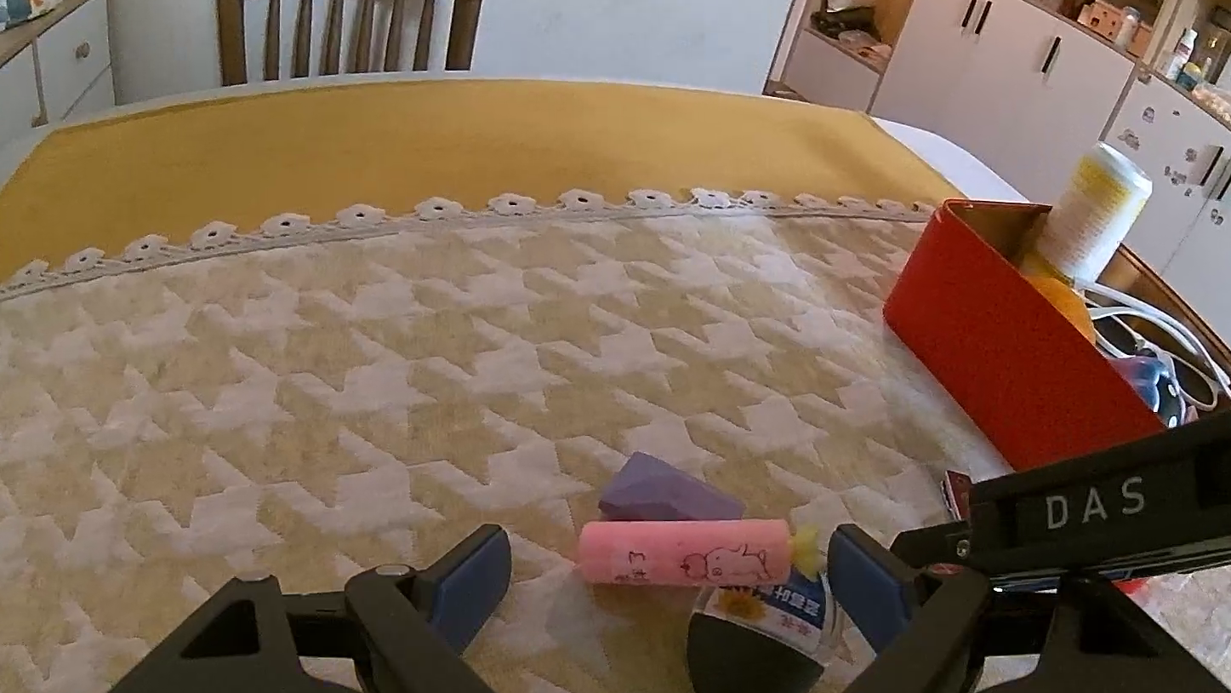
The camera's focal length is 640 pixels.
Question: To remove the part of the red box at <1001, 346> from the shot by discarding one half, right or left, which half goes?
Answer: right

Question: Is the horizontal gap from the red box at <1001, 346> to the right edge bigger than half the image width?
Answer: no

